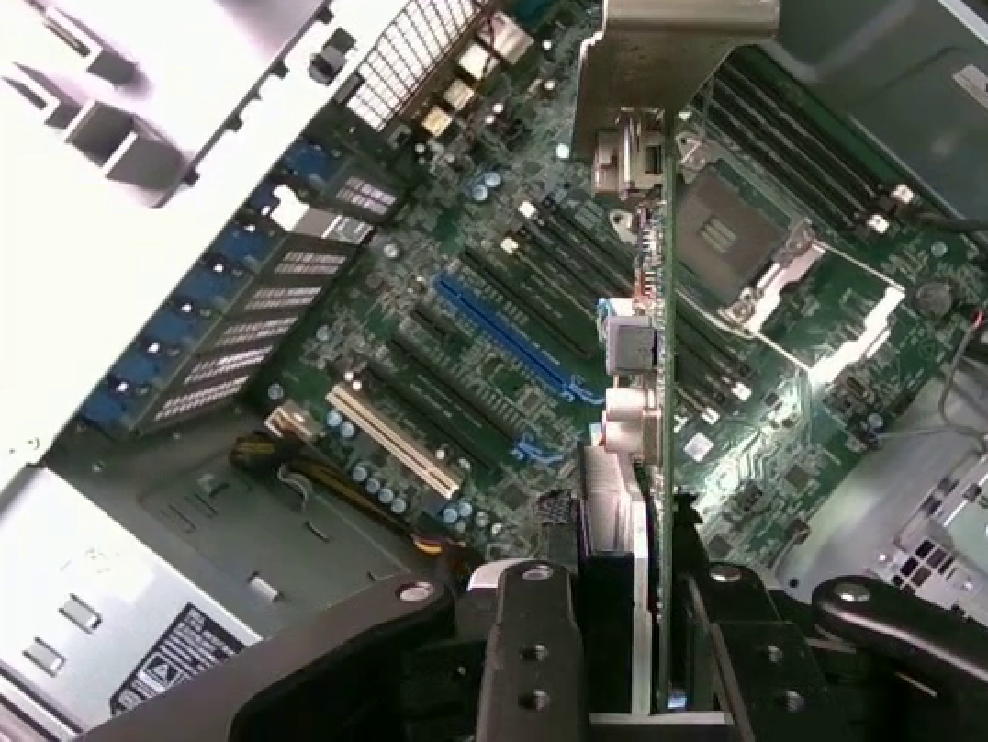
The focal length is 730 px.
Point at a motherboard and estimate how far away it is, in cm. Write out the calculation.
Location: (449, 375)
Edges: (400, 519), (778, 66)
Apparent size = √((778 - 400)² + (519 - 66)²) = 590 px
Real size ≈ 32.2 cm
Distance = focal length × real size / apparent size = 730 × 32.2 / 590 = 39.8 cm
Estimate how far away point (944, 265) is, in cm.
39.8
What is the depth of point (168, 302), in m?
0.272
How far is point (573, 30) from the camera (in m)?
0.390
